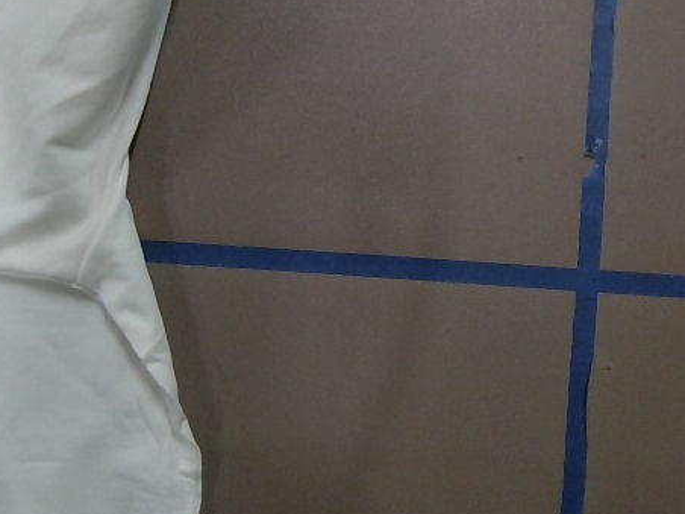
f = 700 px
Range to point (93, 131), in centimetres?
30.6 cm
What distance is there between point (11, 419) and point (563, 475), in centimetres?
24.3 cm
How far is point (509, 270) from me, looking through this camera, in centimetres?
31.2 cm
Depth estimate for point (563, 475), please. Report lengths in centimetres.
31.1 cm
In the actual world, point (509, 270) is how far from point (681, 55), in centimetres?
12.3 cm
